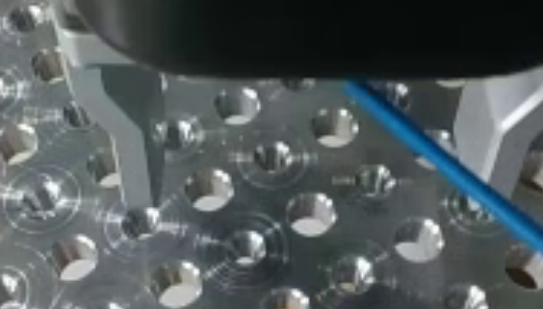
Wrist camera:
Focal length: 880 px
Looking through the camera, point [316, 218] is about 7 in away.
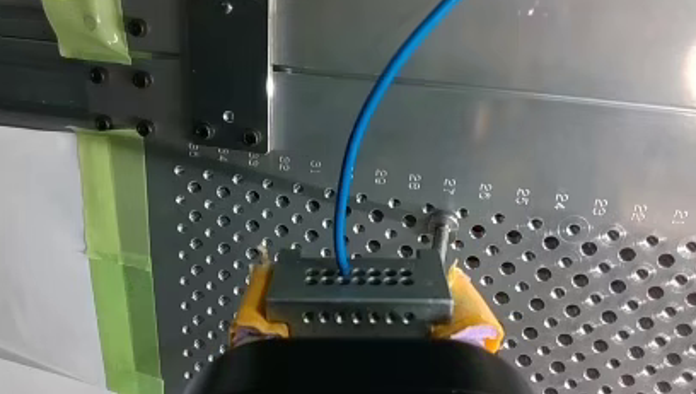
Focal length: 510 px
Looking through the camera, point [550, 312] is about 12 in away.
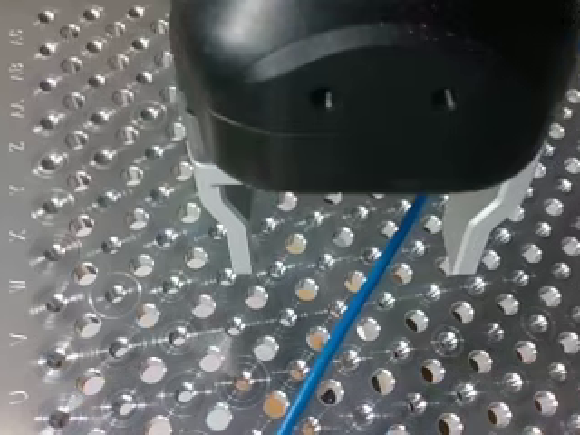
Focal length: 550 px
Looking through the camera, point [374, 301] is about 8 in away.
